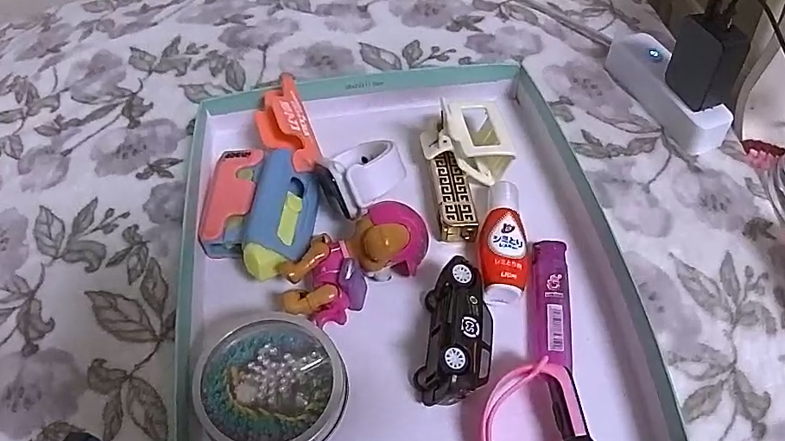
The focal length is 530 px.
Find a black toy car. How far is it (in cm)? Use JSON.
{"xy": [454, 334], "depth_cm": 23.1}
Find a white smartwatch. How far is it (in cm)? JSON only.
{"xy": [368, 174], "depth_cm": 27.2}
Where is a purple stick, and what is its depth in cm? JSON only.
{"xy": [551, 304], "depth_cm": 25.6}
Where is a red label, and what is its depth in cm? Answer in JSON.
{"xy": [506, 256], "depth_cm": 26.4}
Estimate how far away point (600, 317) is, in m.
0.261
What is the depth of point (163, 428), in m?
0.257
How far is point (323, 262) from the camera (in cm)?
26.8
